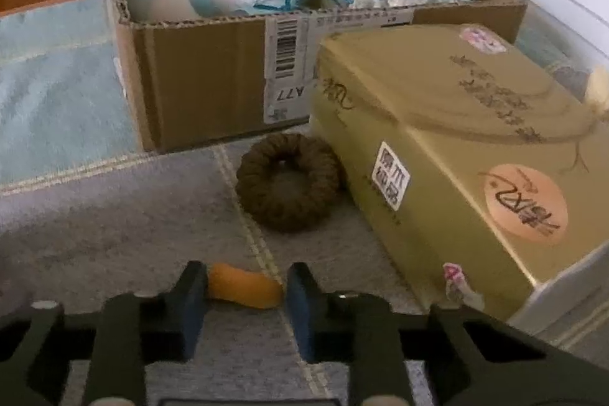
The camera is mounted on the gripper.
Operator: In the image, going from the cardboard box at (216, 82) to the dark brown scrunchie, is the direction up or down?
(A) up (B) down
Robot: B
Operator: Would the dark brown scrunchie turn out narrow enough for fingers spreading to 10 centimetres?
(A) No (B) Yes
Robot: B
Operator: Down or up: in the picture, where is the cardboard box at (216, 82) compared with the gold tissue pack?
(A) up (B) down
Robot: A
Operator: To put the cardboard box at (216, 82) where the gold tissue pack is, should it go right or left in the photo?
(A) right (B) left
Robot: A
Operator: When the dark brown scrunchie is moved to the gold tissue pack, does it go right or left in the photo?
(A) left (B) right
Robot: B
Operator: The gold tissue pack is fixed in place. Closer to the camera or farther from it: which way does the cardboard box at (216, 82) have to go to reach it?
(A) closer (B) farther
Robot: A
